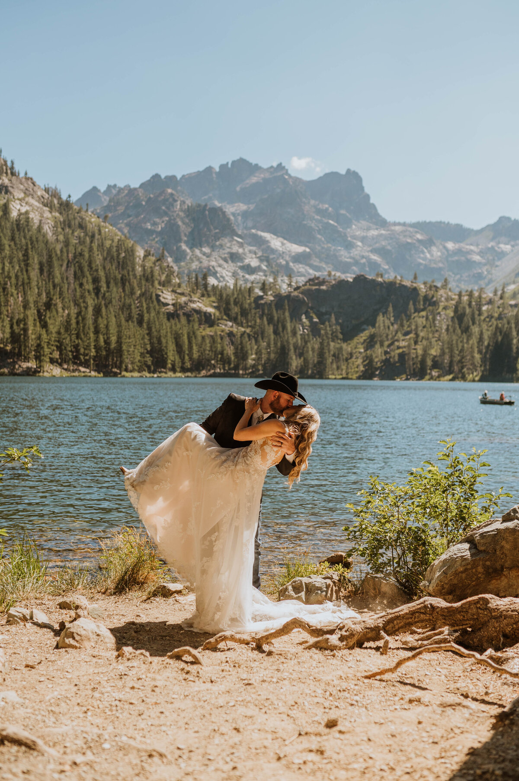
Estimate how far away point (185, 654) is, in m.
5.156
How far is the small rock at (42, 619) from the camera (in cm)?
635.5
